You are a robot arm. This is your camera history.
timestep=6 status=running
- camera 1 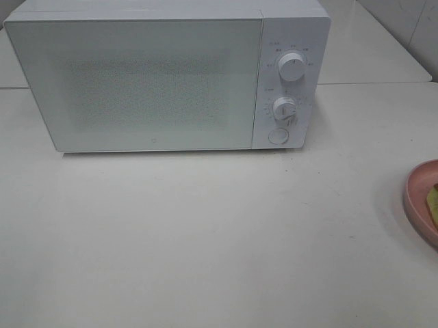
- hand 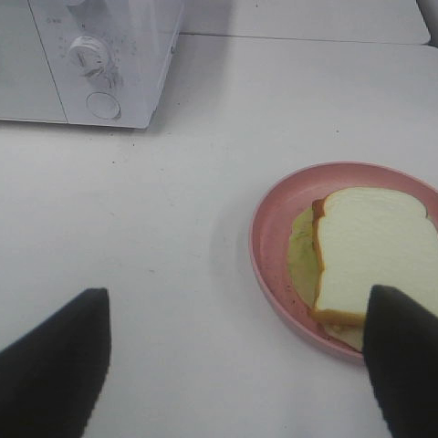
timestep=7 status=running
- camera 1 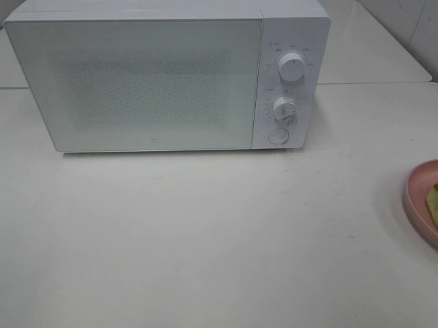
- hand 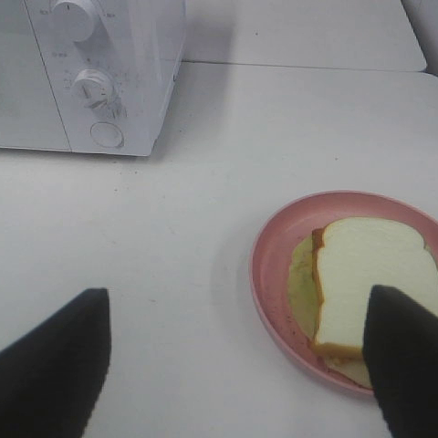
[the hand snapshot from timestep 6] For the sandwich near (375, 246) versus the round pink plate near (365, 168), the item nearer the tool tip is the sandwich.
